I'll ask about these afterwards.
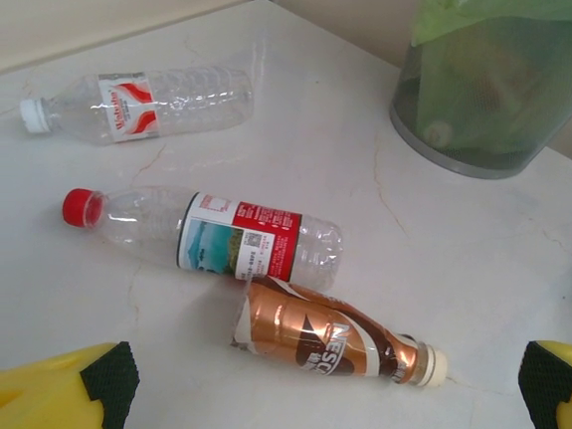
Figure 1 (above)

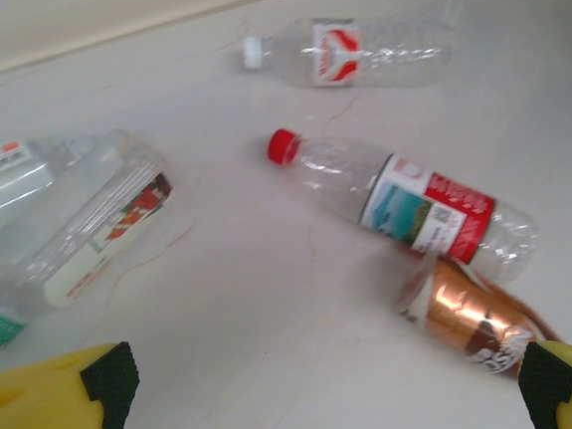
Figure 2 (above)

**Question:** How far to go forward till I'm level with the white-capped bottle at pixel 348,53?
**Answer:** 0.355 metres.

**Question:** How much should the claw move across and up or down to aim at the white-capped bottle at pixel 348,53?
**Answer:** Right: 0.026 metres, up: 0.050 metres.

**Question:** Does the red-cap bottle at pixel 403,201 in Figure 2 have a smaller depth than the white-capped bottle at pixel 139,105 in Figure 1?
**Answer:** Yes.

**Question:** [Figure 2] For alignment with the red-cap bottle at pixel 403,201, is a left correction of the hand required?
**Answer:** No.

